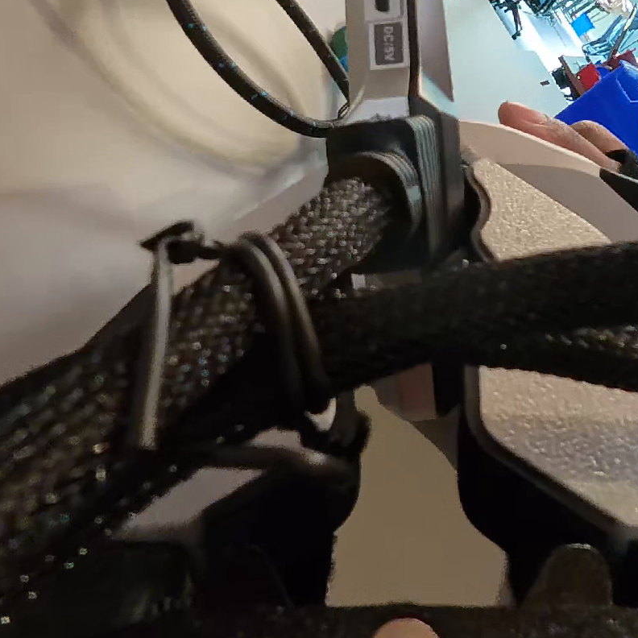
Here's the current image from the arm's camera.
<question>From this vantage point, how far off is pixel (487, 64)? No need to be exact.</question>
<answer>22 in.</answer>
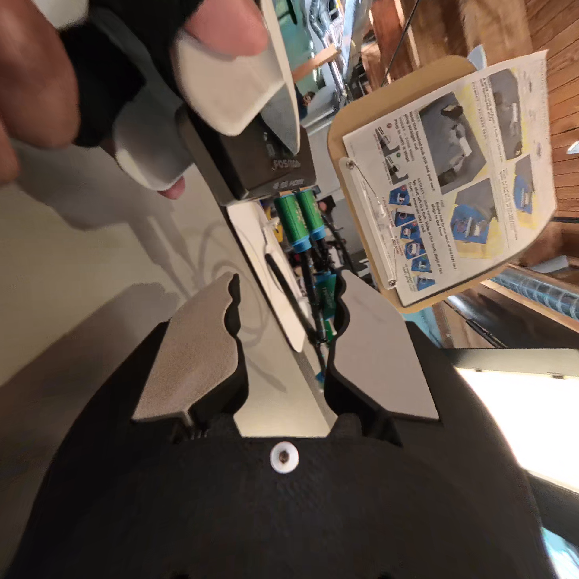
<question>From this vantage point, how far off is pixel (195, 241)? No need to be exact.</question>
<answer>8 in.</answer>
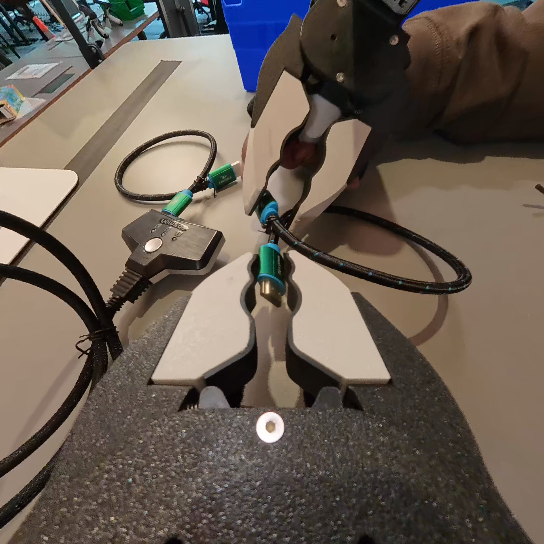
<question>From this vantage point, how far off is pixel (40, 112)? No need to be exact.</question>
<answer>49 in.</answer>
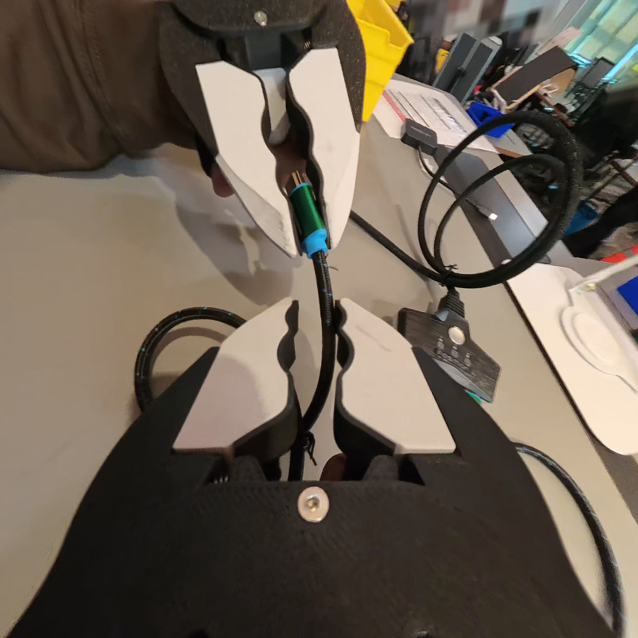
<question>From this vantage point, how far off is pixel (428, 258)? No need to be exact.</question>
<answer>11 in.</answer>
